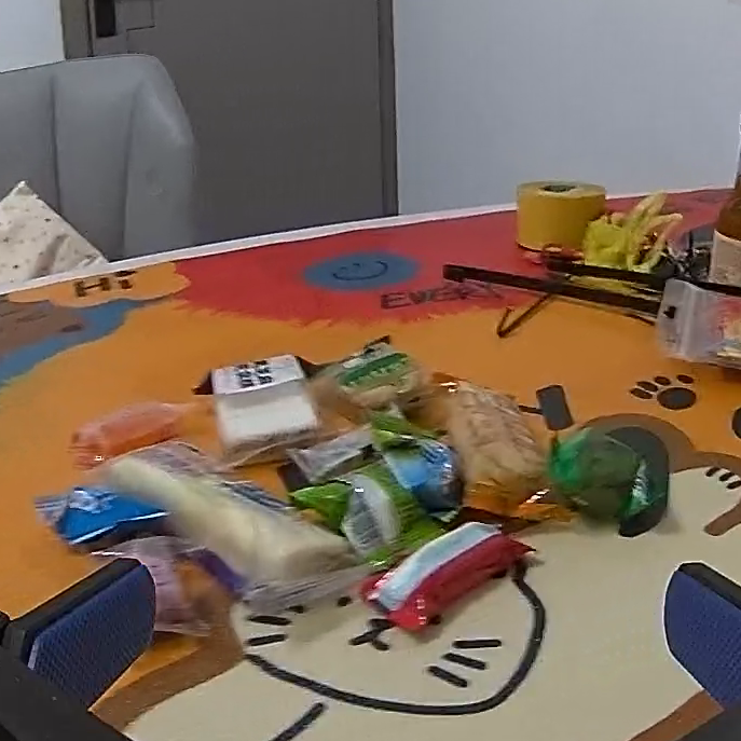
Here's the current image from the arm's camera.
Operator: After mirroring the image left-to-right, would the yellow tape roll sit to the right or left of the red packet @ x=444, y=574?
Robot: left
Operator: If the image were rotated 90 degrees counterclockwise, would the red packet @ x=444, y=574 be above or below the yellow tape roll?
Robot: below
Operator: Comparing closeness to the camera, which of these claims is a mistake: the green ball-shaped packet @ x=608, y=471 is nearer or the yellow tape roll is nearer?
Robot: the yellow tape roll is nearer
